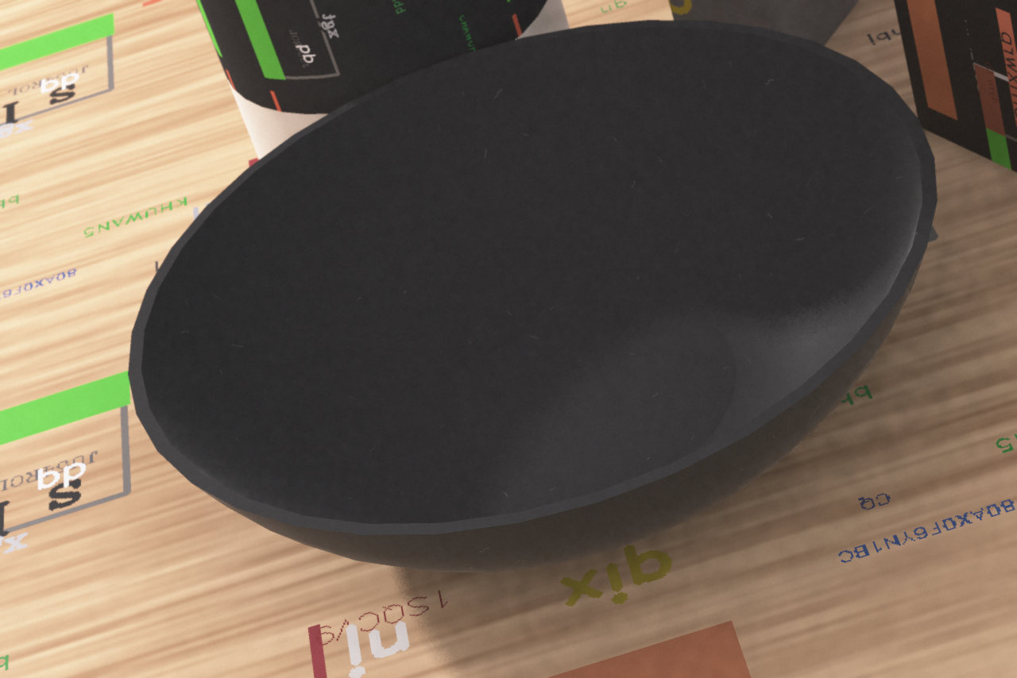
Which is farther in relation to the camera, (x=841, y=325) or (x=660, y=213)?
(x=660, y=213)

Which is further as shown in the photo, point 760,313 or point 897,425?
point 760,313

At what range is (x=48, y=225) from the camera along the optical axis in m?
0.679

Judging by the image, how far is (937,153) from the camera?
593 millimetres

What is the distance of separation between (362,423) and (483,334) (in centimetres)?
3.8

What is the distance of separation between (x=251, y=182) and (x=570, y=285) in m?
0.078

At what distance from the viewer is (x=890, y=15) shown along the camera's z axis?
0.647 m

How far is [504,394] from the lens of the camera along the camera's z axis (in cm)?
55.7

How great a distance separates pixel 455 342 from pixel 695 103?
0.079m

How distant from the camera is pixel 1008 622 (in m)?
0.466

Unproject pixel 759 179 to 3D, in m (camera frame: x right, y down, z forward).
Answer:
(0.057, -0.037, 0.568)

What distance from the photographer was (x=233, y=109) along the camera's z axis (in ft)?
2.305

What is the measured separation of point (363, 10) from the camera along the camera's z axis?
585 mm

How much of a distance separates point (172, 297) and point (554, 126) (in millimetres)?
104

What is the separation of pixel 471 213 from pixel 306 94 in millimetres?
51

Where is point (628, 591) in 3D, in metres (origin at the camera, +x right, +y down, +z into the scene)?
(0.024, 0.051, 0.501)

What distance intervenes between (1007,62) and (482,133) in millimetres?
125

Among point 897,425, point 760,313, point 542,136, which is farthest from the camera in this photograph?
point 542,136

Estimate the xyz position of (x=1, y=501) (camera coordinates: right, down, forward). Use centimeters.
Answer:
(-12.0, 3.8, 58.4)

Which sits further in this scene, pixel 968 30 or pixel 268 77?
pixel 268 77

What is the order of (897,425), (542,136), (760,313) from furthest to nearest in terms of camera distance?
(542,136), (760,313), (897,425)

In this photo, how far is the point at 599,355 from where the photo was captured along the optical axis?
0.559 metres

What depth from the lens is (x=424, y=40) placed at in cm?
59.3
